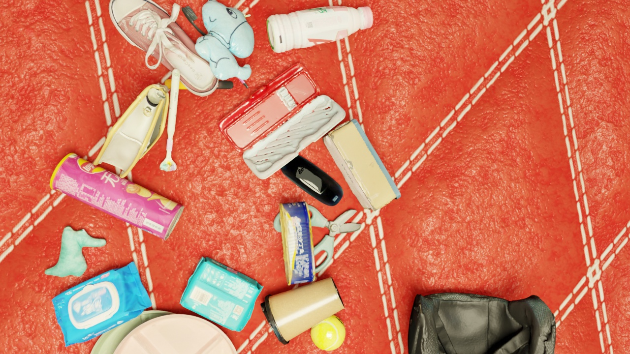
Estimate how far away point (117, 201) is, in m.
0.756
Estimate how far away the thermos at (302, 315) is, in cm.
81.5
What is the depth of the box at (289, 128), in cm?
83.6
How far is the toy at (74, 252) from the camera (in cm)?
80.0
